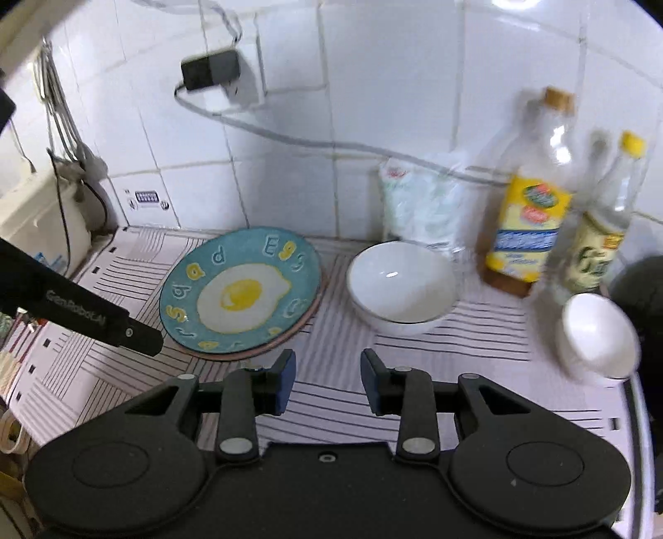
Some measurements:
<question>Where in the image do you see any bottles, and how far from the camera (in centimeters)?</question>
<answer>[528, 236], 29.3 cm</answer>
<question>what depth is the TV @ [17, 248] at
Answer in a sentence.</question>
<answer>No TV in view, so I can't say.</answer>
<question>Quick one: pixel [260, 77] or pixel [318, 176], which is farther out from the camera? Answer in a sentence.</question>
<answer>For pixel [318, 176] versus pixel [260, 77], the deeper object is pixel [318, 176].</answer>
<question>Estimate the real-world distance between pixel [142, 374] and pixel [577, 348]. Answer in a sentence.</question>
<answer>From pixel [142, 374] to pixel [577, 348] it is 48.3 cm.</answer>
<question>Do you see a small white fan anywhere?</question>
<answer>no</answer>
